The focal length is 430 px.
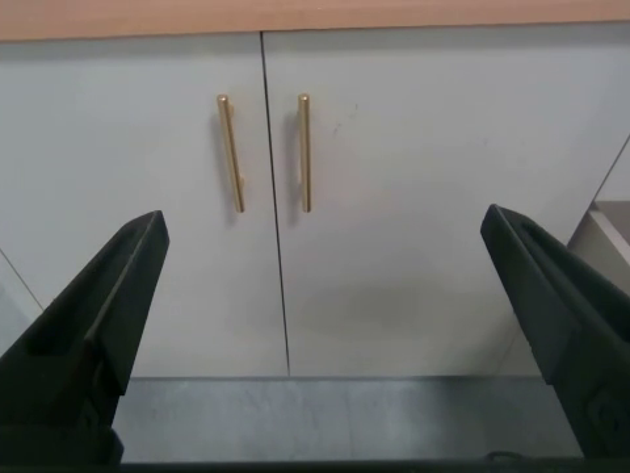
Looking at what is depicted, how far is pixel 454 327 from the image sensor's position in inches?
28.35

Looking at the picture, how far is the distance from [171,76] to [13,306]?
0.473 meters

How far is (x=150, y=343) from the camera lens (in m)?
0.715

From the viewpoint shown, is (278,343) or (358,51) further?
(278,343)

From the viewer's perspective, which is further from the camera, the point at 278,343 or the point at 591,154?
the point at 278,343

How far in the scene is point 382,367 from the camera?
31.41 inches

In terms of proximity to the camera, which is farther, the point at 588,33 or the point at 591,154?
the point at 591,154

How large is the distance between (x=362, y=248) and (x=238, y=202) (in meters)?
0.190

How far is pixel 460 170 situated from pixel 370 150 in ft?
0.362

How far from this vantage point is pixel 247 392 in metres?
0.882

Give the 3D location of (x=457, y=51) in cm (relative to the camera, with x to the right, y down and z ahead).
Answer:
(13.1, -17.1, 40.4)

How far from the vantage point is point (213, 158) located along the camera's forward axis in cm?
47.1

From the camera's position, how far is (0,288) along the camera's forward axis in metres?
0.599

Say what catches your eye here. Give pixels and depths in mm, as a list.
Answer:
- cabinet doors (269,197): 514 mm

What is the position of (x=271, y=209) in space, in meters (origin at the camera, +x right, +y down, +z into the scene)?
(-0.056, -0.034, 0.528)

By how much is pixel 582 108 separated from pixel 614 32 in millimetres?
77

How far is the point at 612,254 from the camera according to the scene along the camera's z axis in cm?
54.3

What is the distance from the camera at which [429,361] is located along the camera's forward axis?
789 millimetres
